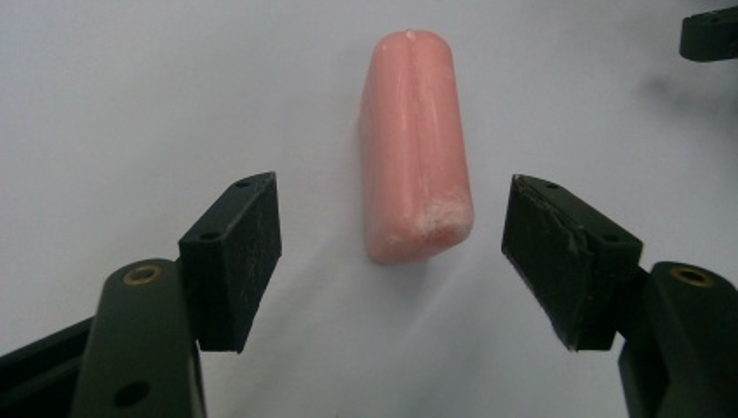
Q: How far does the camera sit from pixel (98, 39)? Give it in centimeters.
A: Approx. 17.4 centimeters
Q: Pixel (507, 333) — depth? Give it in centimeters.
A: Approx. 16.0 centimeters
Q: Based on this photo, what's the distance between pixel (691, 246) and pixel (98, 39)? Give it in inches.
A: Approx. 11.8 inches
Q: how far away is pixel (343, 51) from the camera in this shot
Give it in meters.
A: Approx. 0.187 meters
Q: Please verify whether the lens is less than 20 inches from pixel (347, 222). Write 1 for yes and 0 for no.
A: 1
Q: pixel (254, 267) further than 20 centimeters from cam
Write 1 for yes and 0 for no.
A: 0
